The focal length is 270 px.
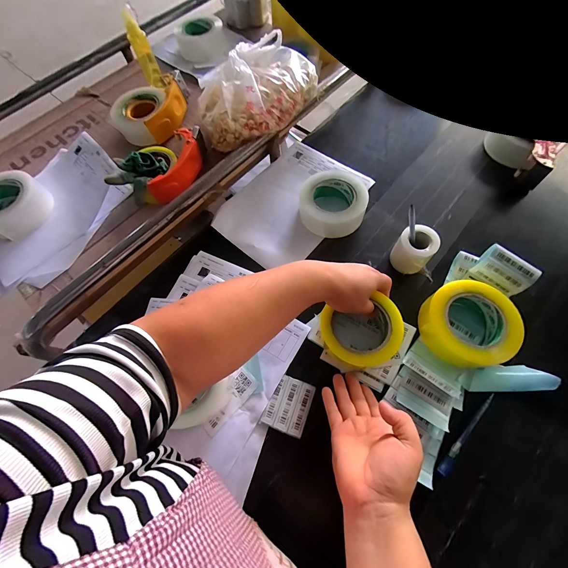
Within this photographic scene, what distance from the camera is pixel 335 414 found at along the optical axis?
0.350 metres

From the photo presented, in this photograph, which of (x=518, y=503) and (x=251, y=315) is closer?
(x=251, y=315)

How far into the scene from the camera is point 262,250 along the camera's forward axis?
1.687 feet

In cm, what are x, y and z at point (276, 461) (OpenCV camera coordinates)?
(-1.0, 24.7, 37.9)

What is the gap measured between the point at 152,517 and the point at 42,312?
377mm

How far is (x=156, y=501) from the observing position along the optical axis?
195 millimetres

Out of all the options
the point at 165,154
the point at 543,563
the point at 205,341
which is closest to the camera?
the point at 205,341

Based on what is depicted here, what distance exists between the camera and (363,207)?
1.621 feet

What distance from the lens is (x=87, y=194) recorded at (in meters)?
0.532

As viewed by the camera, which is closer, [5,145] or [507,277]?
[507,277]

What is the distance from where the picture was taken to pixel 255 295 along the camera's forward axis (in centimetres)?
29.6

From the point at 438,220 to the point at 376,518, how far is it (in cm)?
48.2

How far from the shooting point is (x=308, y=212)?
0.493 m

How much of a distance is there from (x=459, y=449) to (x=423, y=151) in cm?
56.1

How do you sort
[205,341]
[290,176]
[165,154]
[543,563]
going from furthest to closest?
[290,176] > [165,154] > [543,563] > [205,341]

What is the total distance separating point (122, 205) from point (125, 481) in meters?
0.491

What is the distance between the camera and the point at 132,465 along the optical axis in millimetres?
205

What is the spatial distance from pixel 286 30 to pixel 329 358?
868mm

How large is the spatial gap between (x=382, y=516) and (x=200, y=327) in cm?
24.0

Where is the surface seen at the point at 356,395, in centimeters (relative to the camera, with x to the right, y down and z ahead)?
(10.0, 15.4, 37.6)

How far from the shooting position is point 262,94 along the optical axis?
51.1cm

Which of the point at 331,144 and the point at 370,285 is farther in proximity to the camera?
the point at 331,144

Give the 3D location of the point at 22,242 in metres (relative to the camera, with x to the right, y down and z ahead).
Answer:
(-0.502, -0.079, 0.523)
